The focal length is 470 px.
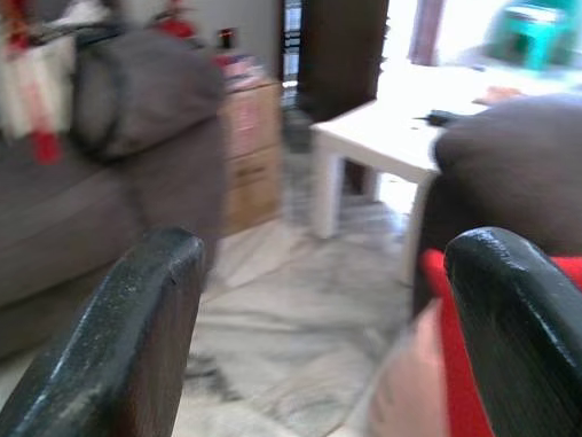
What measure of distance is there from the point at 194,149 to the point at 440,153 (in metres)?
0.453

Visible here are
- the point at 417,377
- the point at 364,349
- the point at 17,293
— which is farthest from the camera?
the point at 364,349

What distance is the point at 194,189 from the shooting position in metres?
0.916

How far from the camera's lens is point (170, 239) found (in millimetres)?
90

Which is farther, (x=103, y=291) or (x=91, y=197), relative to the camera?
(x=91, y=197)

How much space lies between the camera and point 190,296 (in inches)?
3.59

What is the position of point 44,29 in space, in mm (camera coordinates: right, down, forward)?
(-463, -354, 864)

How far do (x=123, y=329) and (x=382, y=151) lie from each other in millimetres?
979

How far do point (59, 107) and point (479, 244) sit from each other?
0.897 m

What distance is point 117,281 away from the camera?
0.072 m

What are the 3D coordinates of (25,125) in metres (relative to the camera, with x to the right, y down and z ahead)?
(-0.476, -0.166, 0.828)

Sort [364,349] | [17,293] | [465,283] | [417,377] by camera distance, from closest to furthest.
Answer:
[465,283] → [417,377] → [17,293] → [364,349]

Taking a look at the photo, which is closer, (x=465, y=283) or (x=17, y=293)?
(x=465, y=283)

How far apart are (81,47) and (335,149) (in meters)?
0.568

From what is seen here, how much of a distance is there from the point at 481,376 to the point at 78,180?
0.820m

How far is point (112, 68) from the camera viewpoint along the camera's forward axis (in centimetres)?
81.7

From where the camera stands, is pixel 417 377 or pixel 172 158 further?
pixel 172 158

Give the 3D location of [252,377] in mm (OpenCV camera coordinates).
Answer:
(-77, 314, 914)

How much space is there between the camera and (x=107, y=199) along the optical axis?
0.814 m

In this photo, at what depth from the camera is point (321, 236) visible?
1.263 meters

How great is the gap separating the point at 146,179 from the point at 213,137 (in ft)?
0.493

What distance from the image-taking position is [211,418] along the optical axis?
845 millimetres

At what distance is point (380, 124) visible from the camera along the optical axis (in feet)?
3.678
